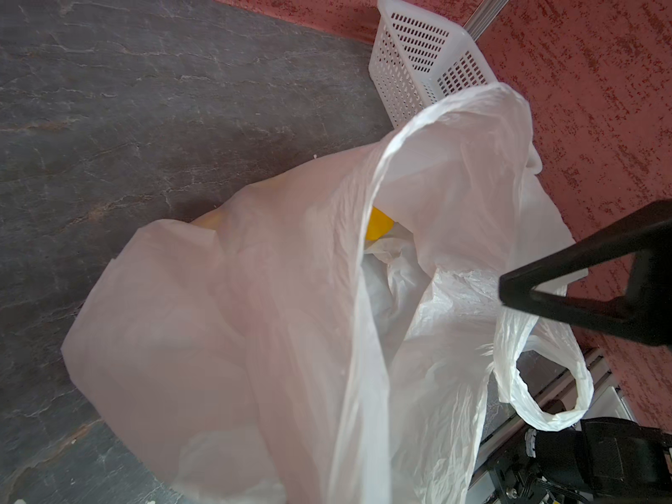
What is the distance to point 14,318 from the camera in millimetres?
226

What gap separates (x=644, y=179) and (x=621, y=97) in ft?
0.481

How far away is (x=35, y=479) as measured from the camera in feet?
0.663

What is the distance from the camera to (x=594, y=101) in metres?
0.542

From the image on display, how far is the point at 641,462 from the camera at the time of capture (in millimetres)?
281

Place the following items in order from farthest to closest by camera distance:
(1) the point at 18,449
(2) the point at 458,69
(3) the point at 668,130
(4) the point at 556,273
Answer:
(2) the point at 458,69 > (3) the point at 668,130 > (1) the point at 18,449 > (4) the point at 556,273

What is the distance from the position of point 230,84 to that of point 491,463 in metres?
0.606

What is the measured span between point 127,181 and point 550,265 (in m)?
0.372

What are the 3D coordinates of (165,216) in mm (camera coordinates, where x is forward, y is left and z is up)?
(304, 183, 36)

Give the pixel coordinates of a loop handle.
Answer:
(548, 393)

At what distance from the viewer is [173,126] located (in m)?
0.346

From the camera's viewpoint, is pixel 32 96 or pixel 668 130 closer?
pixel 32 96

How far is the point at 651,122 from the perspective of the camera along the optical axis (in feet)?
1.588

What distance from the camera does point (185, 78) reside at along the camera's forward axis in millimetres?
379

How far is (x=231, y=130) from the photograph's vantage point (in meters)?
0.381

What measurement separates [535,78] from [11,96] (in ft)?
2.812

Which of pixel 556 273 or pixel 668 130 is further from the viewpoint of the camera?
pixel 668 130

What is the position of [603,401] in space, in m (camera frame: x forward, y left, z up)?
(0.526, -0.496, -0.259)
